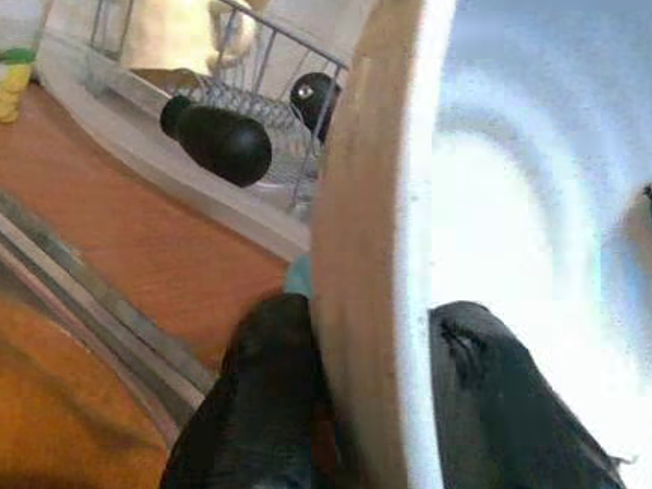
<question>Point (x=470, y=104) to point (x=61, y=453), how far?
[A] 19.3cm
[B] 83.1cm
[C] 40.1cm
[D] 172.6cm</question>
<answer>[A]</answer>
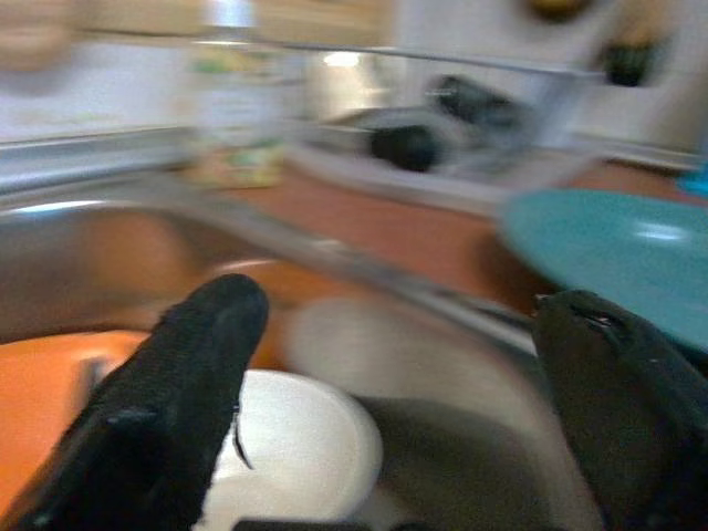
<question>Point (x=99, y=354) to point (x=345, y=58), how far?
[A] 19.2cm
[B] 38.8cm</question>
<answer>[B]</answer>
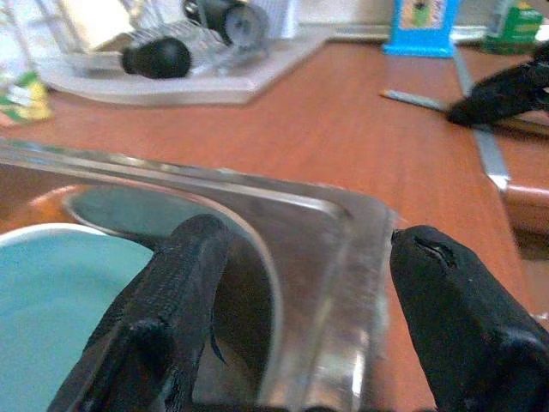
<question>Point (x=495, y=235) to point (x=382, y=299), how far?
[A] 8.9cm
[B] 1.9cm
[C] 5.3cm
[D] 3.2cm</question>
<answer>[A]</answer>
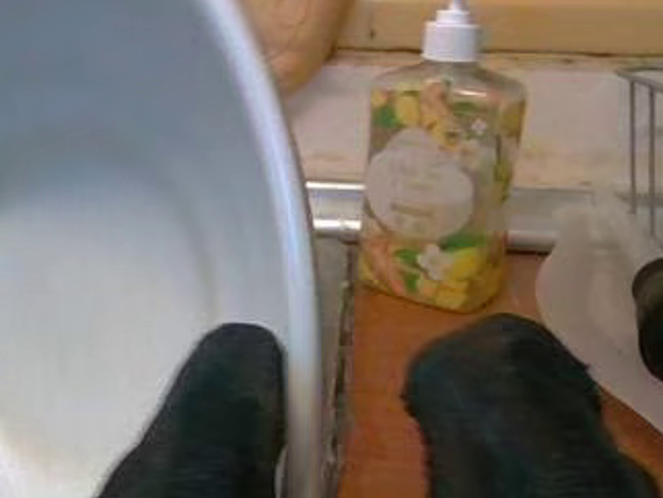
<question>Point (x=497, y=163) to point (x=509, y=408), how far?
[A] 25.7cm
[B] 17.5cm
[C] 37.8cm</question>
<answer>[C]</answer>
